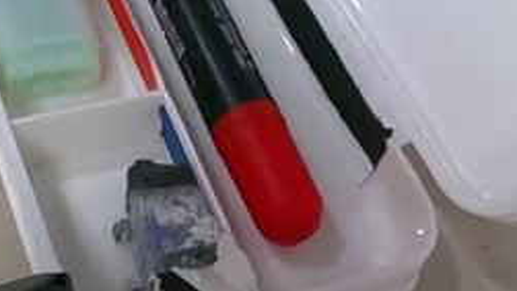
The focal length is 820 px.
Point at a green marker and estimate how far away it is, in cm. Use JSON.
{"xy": [42, 31], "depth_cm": 20.9}
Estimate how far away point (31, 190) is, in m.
0.182
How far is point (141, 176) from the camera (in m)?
0.187
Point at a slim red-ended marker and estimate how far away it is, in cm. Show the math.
Pixel: (244, 120)
Opposite edges: (184, 72), (243, 43)
Size in pixels = sqrt((243 - 184)**2 + (72 - 43)**2) = 66 px
True size ~ 1.7 cm
Distance from the camera = focal length * true size / size in pixels = 820 * 1.7 / 66 = 21.1 cm
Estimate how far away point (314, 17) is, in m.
0.242
